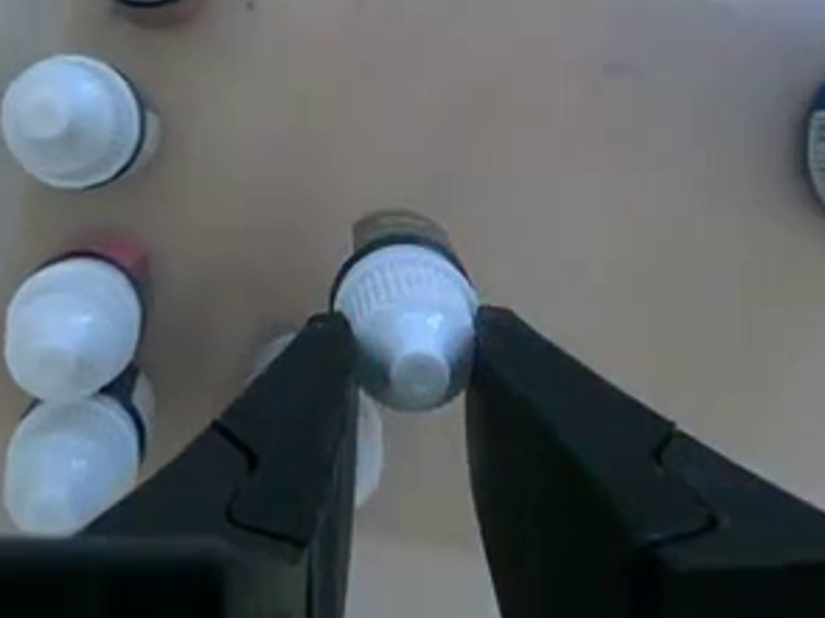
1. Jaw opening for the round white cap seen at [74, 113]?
approx. 1.8 centimeters
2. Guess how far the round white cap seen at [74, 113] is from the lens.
approx. 11.2 centimeters
